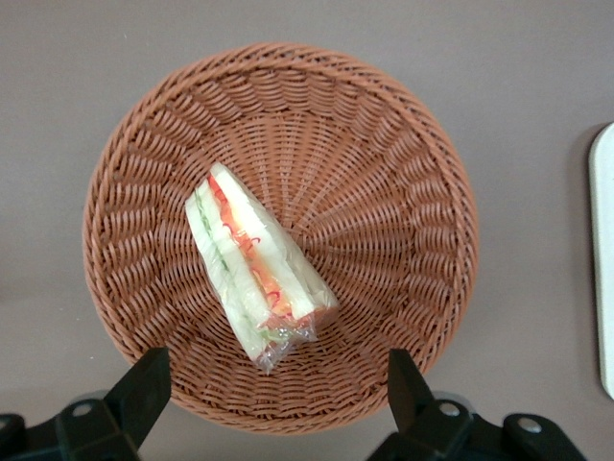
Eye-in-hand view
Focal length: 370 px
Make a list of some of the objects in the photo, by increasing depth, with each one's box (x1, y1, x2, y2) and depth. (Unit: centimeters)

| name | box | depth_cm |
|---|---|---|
| wrapped sandwich | [185, 163, 339, 373] | 21.3 |
| brown wicker basket | [83, 43, 478, 434] | 31.2 |

